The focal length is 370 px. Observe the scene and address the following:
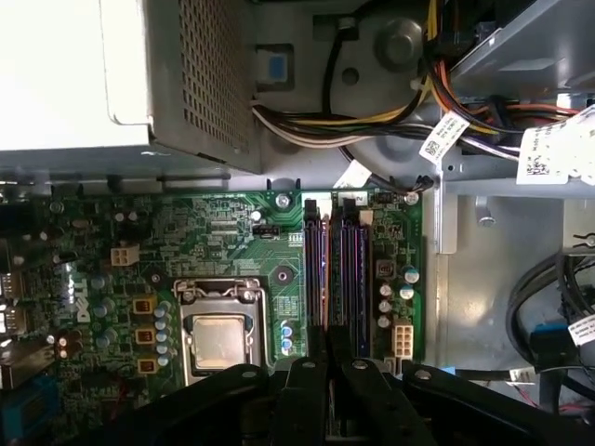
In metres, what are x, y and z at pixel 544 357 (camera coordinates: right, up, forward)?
(0.139, -0.074, 0.205)

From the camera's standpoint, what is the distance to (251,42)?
19.4cm

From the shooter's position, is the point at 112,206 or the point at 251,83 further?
the point at 112,206

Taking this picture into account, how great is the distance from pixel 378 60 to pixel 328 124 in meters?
0.049

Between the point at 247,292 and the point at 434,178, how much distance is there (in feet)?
0.416

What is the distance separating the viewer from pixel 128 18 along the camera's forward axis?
63 millimetres

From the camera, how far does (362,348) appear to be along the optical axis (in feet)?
0.665

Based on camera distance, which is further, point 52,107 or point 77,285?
point 77,285

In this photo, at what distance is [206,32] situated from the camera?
0.352 feet

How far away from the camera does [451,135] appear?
17.7cm

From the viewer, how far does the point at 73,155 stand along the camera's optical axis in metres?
0.079

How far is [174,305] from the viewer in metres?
0.214

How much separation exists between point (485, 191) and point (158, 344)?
0.193 meters

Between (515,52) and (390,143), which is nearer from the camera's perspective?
(515,52)

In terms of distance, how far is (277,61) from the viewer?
0.209 meters

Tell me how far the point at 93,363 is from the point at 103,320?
29mm

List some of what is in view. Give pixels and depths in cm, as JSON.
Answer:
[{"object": "processor socket", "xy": [218, 339], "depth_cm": 21.3}, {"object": "motherboard", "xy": [215, 252], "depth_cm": 21.3}]

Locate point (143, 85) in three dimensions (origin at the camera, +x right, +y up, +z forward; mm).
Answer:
(-27, 25, 65)
